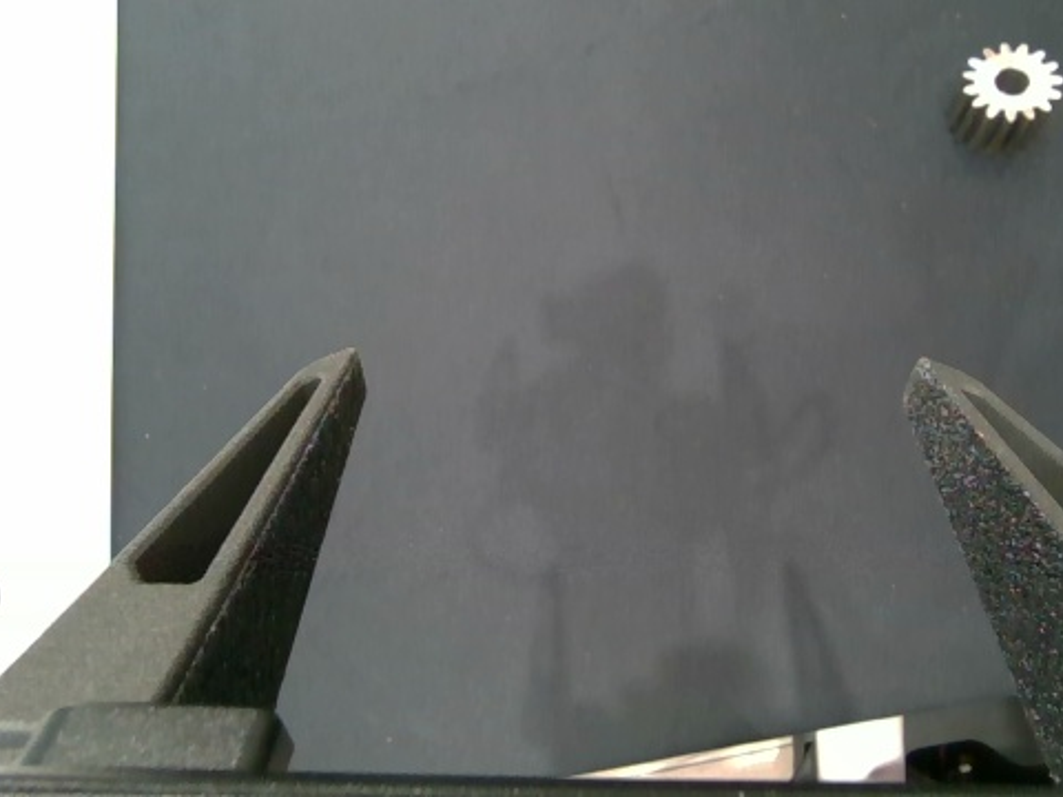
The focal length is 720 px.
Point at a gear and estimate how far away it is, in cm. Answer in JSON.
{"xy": [1006, 96], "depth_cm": 32.0}
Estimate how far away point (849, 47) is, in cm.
37.0
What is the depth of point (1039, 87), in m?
0.32
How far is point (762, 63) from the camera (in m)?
0.38
